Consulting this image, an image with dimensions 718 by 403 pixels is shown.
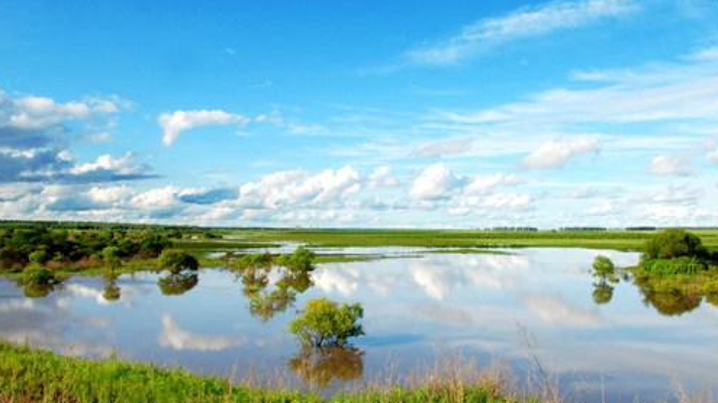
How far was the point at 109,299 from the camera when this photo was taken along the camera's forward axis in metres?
32.6

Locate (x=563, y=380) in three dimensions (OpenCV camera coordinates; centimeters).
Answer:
(618, 542, 1783)

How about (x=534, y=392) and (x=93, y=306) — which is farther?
(x=93, y=306)

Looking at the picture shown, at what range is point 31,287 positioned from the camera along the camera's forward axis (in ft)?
119

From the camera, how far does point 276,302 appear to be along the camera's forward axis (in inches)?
1257

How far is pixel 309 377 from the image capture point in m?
18.2

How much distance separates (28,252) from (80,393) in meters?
42.6

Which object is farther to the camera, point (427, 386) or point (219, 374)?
point (219, 374)

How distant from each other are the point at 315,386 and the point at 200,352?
5865mm

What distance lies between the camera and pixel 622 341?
23.8 metres

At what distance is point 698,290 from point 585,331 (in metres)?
16.5

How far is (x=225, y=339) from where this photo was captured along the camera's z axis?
23139 millimetres

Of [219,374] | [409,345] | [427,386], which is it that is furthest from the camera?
[409,345]

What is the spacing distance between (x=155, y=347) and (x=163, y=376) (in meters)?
7.50

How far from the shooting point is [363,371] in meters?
18.8

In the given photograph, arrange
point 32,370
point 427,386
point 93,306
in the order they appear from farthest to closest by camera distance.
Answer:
point 93,306, point 32,370, point 427,386

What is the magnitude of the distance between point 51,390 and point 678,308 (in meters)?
31.6

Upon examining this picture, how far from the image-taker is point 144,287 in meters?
37.9

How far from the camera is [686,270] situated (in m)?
41.5

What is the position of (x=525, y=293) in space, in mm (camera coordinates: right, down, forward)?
(10801, 5977, 38345)

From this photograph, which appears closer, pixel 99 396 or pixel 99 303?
pixel 99 396

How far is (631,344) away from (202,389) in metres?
17.4
